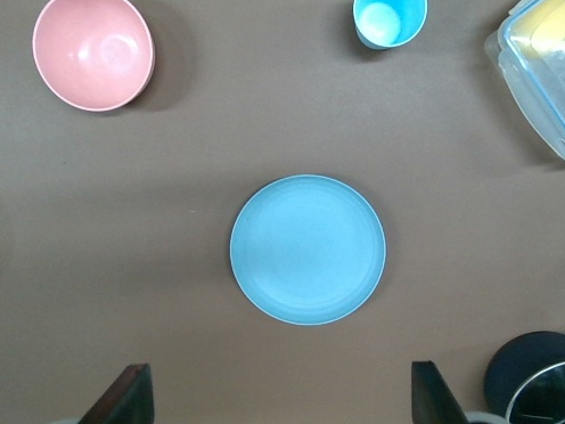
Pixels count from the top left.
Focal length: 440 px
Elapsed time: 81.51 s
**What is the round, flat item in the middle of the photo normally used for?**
serving food

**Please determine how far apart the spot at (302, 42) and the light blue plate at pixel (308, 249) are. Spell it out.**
Twenty-six centimetres

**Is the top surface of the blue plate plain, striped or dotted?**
plain

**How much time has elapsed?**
81.51 s

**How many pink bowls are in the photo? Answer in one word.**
One

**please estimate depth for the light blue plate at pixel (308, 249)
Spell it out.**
Fifty-nine centimetres

